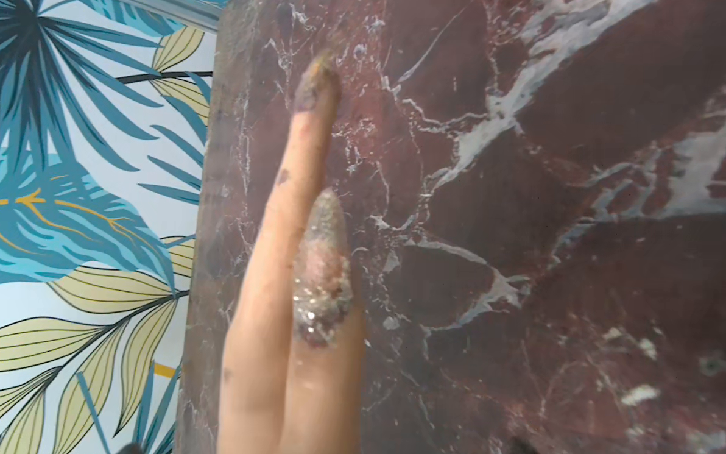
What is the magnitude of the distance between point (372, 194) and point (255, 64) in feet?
0.998

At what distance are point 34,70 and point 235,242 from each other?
0.425 metres

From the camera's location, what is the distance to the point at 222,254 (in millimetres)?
509

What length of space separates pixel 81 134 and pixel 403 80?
58.4 cm

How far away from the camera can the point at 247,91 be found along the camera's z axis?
492 mm

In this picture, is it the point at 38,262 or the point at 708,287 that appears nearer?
the point at 708,287

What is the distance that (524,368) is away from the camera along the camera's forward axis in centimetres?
16.8

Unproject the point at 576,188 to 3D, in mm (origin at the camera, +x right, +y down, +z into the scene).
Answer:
(77, -13, 160)

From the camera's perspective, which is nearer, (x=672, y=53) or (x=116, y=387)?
(x=672, y=53)

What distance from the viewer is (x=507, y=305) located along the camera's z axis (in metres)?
0.176

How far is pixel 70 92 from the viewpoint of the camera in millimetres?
592

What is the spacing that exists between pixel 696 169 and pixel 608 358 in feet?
0.197

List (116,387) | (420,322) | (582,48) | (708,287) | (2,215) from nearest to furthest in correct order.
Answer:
1. (708,287)
2. (582,48)
3. (420,322)
4. (2,215)
5. (116,387)

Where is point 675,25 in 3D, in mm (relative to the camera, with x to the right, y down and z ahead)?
(98, -59, 141)

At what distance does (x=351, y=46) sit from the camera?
0.991 feet

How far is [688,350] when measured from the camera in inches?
5.05

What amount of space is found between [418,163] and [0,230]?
63.1 cm

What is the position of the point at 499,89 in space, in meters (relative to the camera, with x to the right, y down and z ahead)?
(0.060, -0.058, 0.192)

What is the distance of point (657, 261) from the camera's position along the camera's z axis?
0.449 ft

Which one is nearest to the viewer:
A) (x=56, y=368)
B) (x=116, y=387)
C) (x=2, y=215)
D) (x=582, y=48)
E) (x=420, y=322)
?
(x=582, y=48)

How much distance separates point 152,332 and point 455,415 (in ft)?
2.023

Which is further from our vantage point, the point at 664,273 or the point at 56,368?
the point at 56,368

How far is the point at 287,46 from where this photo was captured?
1.317ft
